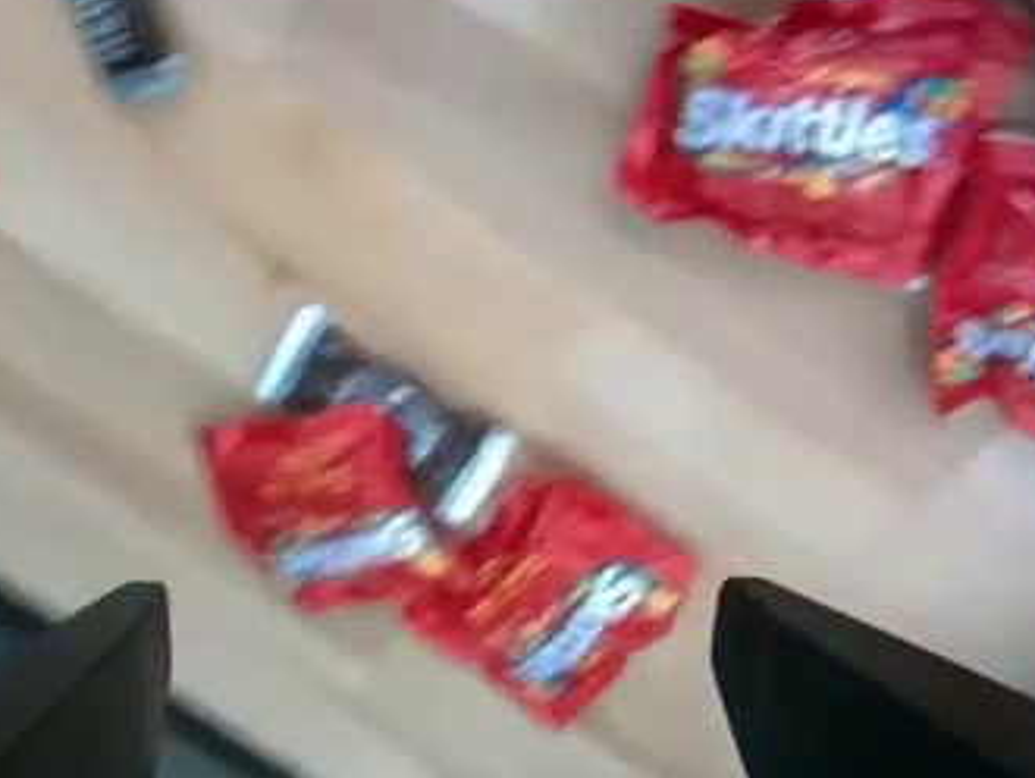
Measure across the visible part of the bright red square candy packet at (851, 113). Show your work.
True span ~ 7.2 cm
Endpoints: (660, 54), (968, 150)
Span in pixels = sqrt((968 - 660)**2 + (150 - 54)**2) = 323 px
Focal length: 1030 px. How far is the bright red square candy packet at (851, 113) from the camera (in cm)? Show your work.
Distance = focal length * true span / span in pixels = 1030 * 7.2 / 323 = 23.0 cm
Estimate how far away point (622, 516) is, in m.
0.304
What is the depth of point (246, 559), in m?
0.361
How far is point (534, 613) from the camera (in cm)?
32.2
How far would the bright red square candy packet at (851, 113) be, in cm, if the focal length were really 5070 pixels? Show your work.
Distance = focal length * true span / span in pixels = 5070 * 7.2 / 323 = 113.0 cm
